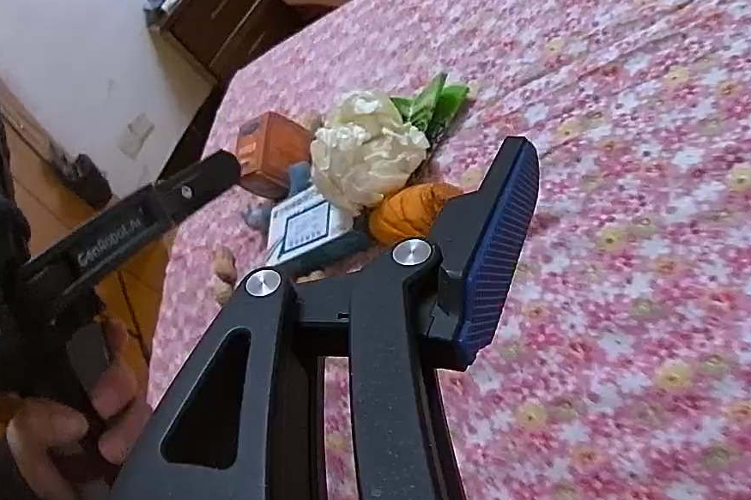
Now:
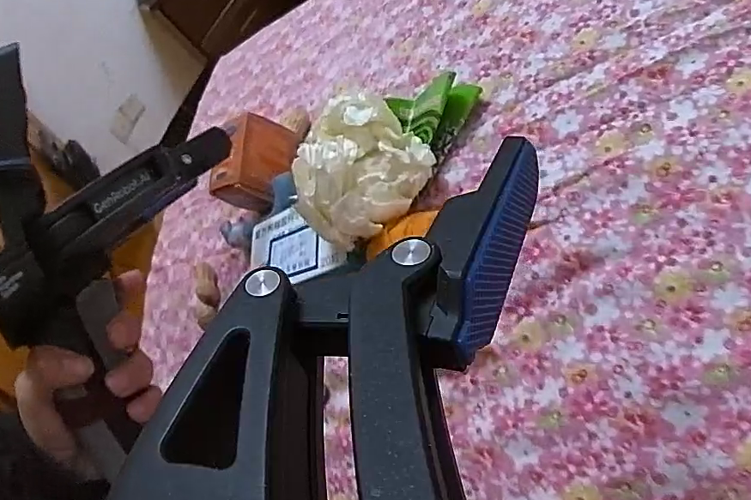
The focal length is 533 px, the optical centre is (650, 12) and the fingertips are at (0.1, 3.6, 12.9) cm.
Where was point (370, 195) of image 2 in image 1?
[374, 170]
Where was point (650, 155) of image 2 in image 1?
[598, 136]
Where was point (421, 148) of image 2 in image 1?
[418, 135]
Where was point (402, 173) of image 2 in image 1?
[401, 153]
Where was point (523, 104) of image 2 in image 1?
[502, 100]
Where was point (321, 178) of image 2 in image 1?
[335, 155]
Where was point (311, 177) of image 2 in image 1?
[326, 155]
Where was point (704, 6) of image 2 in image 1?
[651, 17]
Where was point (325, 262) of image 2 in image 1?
[334, 230]
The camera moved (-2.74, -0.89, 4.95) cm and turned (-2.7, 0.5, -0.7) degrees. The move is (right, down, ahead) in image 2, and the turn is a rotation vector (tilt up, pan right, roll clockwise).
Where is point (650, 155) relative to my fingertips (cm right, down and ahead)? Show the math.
In image 1: (598, 136)
Lens distortion: small
With the camera's turn undone = (598, 136) rotated by (2.7, -0.5, 0.7) degrees = (592, 109)
Shift in x = 592 - 650 = -58 px
Pixels from centre = 592 - 650 = -58 px
Depth = (focal length × move right - pixels from centre × move ahead) / shift = (533 × (-2.74) - (-58) × 4.95) / (-58) = (-1460.42 - (-287.1)) / (-58) = -1173.32 / (-58) = 20.2 cm
Right of the camera ≈ 0.0 cm
Down from the camera ≈ 5.6 cm
Offset = (right, down, depth) - fingertips = (0.0, 5.6, 20.2) - (0.1, 3.6, 12.9) = (-0.1, 2.0, 7.3) cm
Between the fingers? no
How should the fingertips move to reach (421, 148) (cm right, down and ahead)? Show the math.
In image 1: (418, 135)
Lens distortion: large, but it mostly cancels out here
With the camera's turn undone = (418, 135) rotated by (2.7, -0.5, 0.7) degrees = (413, 106)
Shift in y = 106 - 148 = -42 px
Pixels from centre = 106 - 12 = 94 px
Depth = (focal length × move down - pixels from centre × move ahead) / shift = (533 × (-0.89) - 94 × 4.95) / (-42) = (-474.37 - 465.3) / (-42) = -939.67 / (-42) = 22.4 cm
Right of the camera ≈ -10.6 cm
Down from the camera ≈ 6.3 cm
Offset = (right, down, depth) - fingertips = (-10.6, 6.3, 22.4) - (0.1, 3.6, 12.9) = (-10.7, 2.7, 9.5) cm
Between the fingers? no
